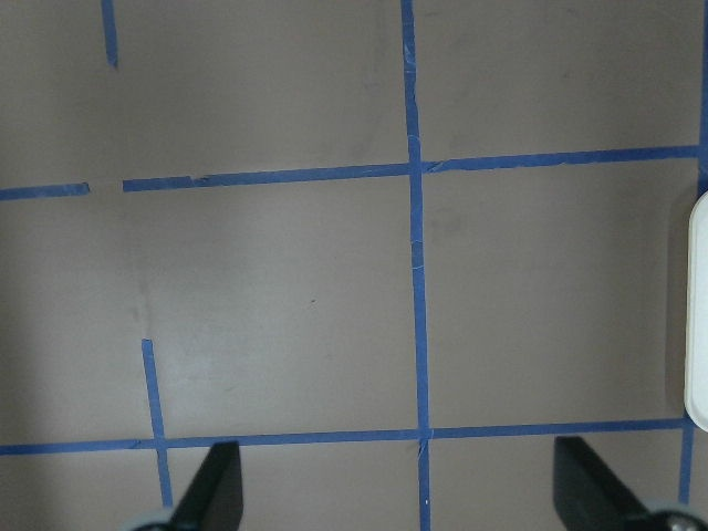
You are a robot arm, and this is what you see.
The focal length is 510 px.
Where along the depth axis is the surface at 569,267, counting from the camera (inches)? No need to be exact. 17in
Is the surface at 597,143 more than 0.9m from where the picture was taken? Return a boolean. false
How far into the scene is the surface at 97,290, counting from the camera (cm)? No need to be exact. 46cm
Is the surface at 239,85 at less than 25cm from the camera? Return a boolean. false
